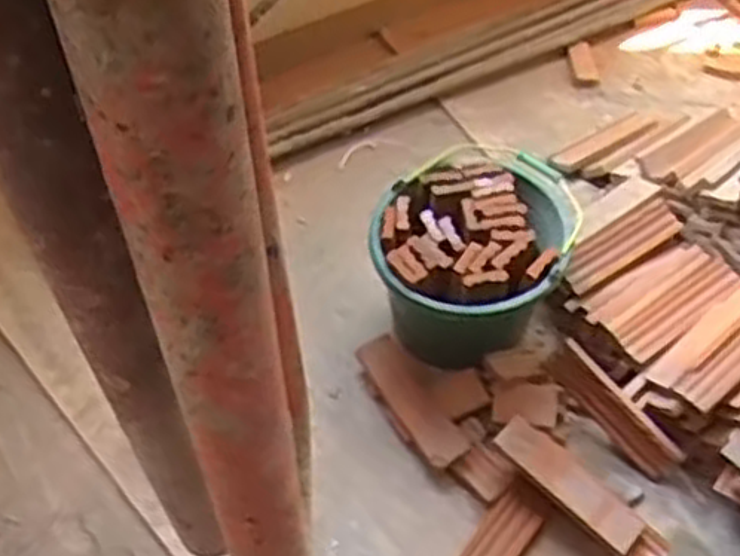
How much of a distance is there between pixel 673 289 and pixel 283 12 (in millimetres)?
824

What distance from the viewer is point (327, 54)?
1.910m

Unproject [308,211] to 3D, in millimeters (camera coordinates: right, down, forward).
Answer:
(-108, -116, 1746)

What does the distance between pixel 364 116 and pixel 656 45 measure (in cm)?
66.5

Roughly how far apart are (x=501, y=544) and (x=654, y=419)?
0.960ft

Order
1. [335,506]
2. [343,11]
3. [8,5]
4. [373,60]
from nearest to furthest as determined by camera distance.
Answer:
[8,5] → [335,506] → [343,11] → [373,60]

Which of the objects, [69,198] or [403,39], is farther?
[403,39]

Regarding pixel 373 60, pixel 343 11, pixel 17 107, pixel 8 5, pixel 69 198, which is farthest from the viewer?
pixel 373 60

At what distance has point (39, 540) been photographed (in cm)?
141.2

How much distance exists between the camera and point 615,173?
1813mm

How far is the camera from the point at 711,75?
2.016 meters

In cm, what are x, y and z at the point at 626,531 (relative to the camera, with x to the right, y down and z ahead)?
(35.3, 35.1, 142.9)

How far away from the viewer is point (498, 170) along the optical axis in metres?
1.539

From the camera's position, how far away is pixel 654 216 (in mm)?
1684

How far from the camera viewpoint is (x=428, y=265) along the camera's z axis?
1.440 metres

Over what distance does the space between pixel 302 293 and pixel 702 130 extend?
78.3 cm

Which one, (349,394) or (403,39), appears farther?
(403,39)

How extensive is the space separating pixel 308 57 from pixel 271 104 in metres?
0.130

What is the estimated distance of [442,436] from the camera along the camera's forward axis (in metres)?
1.502

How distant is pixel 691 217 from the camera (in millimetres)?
1670

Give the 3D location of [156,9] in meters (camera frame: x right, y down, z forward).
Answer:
(-0.047, -0.060, 0.218)

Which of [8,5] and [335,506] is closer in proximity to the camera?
[8,5]

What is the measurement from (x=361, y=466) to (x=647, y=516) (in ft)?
1.353
